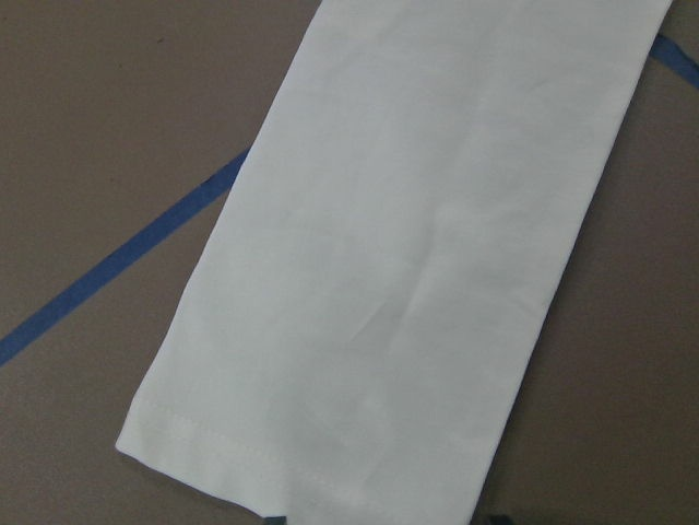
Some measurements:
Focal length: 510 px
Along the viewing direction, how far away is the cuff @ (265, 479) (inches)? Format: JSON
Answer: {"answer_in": 7}
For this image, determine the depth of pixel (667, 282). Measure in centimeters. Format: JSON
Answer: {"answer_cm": 16}
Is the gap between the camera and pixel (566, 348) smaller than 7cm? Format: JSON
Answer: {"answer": false}
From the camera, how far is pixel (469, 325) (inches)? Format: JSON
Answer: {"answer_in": 7}
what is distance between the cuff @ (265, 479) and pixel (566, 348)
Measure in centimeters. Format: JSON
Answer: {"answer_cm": 11}
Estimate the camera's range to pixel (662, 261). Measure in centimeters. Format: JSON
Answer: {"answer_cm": 17}
